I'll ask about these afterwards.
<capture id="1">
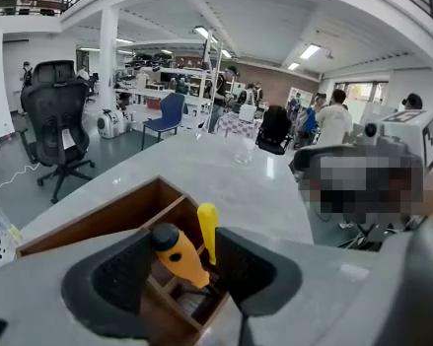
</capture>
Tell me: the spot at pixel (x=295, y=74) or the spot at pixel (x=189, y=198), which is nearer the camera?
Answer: the spot at pixel (x=189, y=198)
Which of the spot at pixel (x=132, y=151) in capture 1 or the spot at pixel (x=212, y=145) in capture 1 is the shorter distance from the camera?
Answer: the spot at pixel (x=212, y=145) in capture 1
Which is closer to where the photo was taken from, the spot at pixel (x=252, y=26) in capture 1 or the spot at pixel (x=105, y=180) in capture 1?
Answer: the spot at pixel (x=105, y=180) in capture 1
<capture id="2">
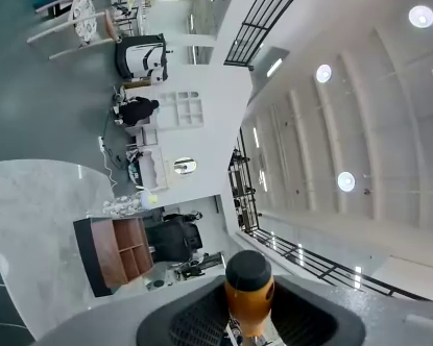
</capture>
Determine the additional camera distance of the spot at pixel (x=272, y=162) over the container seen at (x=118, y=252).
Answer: 7.58 m
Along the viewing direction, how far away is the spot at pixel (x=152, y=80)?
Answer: 4.04 m
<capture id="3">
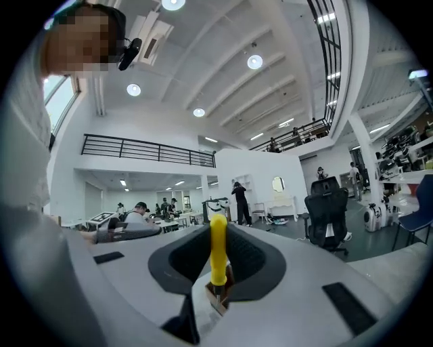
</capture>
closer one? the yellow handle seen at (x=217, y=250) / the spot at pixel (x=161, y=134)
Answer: the yellow handle seen at (x=217, y=250)
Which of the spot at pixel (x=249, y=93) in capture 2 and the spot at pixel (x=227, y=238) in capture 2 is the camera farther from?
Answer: the spot at pixel (x=227, y=238) in capture 2
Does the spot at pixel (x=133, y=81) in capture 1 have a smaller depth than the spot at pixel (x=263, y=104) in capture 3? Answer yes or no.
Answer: yes
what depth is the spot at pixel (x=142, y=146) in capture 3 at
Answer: 3.60 m
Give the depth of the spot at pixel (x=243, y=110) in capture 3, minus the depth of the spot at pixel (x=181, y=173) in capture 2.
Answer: 1.32 m
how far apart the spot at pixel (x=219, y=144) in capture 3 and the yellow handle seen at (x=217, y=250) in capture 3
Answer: 7.33 m
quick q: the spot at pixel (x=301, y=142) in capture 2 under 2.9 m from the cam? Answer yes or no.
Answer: no
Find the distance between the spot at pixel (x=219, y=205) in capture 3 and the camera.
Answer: 4.50 m
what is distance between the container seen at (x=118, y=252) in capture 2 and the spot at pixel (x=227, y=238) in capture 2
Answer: 6.28 m
